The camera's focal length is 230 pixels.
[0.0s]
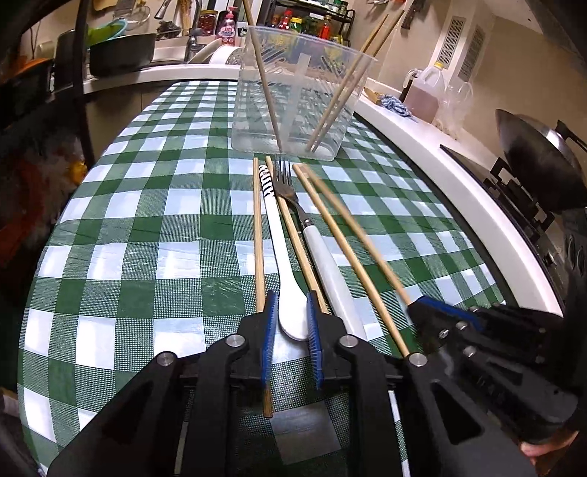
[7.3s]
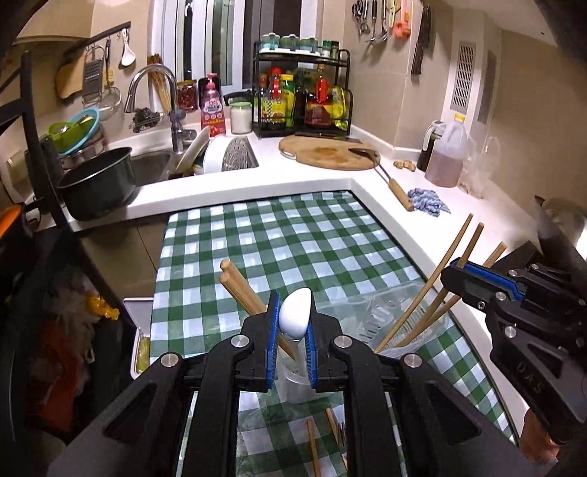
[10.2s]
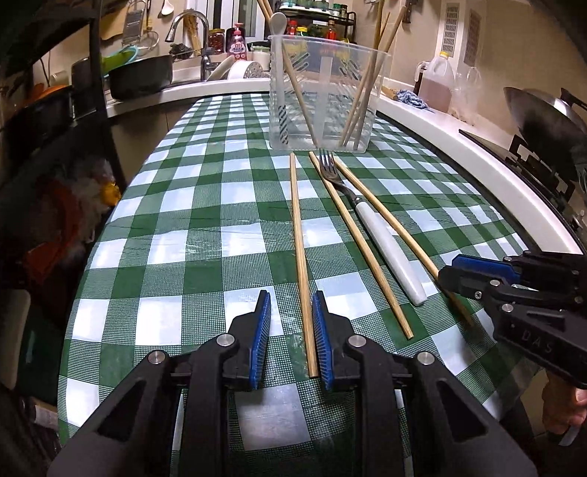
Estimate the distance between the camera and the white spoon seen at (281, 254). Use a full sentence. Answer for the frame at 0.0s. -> From where the picture was taken, the white spoon seen at (281, 254) is about 159mm away.
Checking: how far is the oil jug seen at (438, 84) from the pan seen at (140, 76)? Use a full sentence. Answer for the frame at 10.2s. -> The oil jug seen at (438, 84) and the pan seen at (140, 76) are 951mm apart.
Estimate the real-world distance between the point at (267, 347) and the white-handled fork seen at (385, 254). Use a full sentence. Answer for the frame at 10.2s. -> The real-world distance between the point at (267, 347) and the white-handled fork seen at (385, 254) is approximately 100mm.
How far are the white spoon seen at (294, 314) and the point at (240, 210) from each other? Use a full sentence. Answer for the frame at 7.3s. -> In the real scene, the white spoon seen at (294, 314) and the point at (240, 210) are separated by 460mm, point to point.
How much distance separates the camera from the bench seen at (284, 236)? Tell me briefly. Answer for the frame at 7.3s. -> The bench seen at (284, 236) sits 459mm from the camera.
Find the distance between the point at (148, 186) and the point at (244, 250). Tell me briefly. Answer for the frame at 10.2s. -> The point at (148, 186) and the point at (244, 250) are 148mm apart.
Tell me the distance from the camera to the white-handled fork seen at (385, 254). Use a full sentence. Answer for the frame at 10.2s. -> The distance from the camera to the white-handled fork seen at (385, 254) is 152mm.
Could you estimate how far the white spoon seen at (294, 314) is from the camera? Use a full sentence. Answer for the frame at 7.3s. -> The estimated depth of the white spoon seen at (294, 314) from the camera is 90mm.
